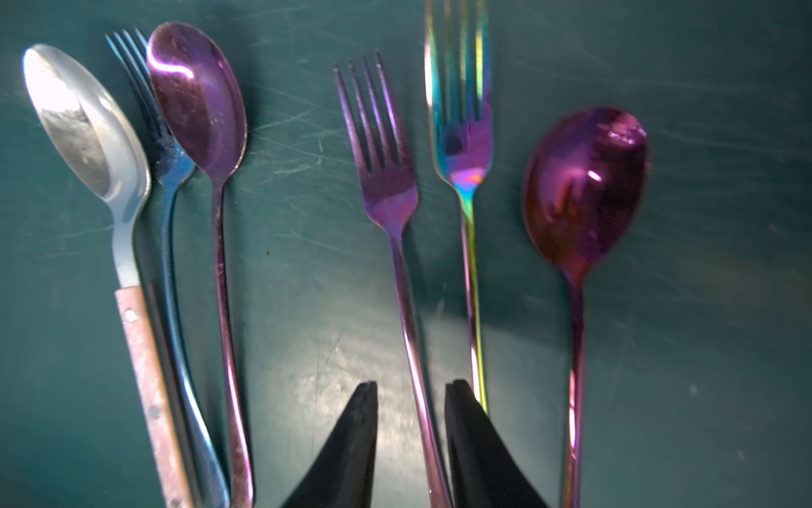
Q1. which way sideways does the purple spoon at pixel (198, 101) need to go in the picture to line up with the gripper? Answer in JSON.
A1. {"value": "right"}

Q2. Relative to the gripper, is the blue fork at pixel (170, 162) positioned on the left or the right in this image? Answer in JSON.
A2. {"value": "left"}

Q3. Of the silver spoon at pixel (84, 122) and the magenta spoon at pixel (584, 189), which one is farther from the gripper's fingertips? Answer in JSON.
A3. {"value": "silver spoon"}

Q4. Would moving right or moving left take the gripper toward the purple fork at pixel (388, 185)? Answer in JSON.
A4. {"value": "left"}

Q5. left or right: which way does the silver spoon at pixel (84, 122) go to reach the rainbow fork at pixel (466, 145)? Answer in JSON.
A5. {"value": "right"}

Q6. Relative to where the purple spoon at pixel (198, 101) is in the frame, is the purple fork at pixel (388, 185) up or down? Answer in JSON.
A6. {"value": "down"}

